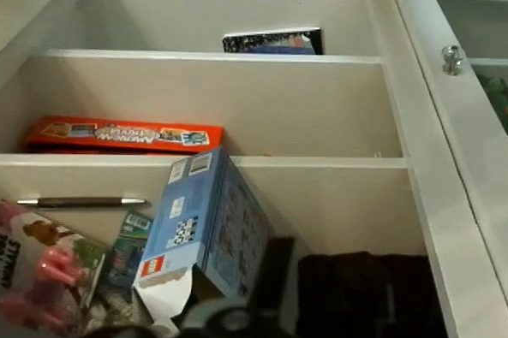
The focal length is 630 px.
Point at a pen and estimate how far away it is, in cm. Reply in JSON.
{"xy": [70, 201], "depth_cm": 69.0}
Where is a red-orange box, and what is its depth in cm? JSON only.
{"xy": [62, 134], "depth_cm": 89.7}
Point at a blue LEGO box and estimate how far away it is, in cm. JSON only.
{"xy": [212, 233], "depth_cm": 55.8}
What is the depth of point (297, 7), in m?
1.158
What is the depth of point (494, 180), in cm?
60.9
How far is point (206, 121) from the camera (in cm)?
95.9
